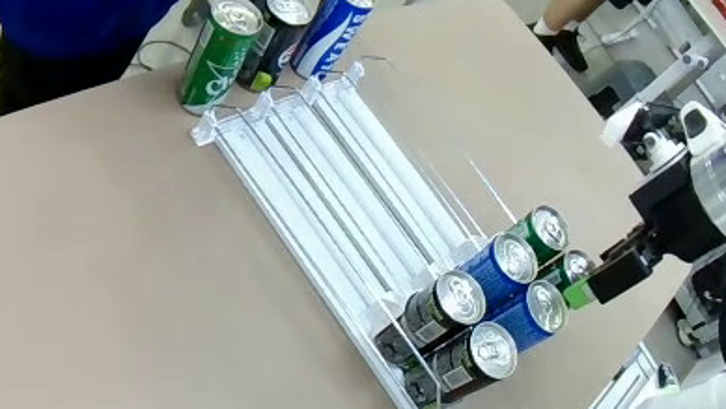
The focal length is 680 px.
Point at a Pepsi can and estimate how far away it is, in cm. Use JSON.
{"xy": [504, 264], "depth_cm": 58.9}
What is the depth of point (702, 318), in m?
2.22
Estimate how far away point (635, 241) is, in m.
0.54
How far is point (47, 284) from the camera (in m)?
0.57
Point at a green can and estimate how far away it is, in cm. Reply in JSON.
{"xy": [545, 230], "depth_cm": 62.8}
